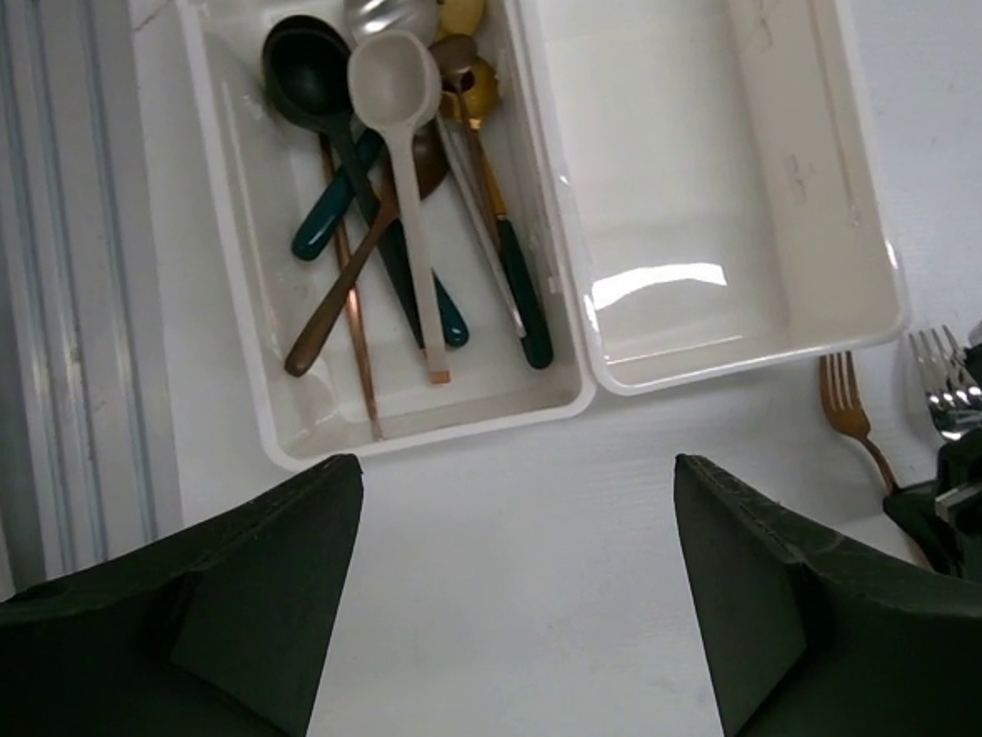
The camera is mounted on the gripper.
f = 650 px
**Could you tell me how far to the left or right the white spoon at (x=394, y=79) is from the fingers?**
Left by 66 mm.

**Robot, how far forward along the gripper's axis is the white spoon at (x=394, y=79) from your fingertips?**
250 mm.

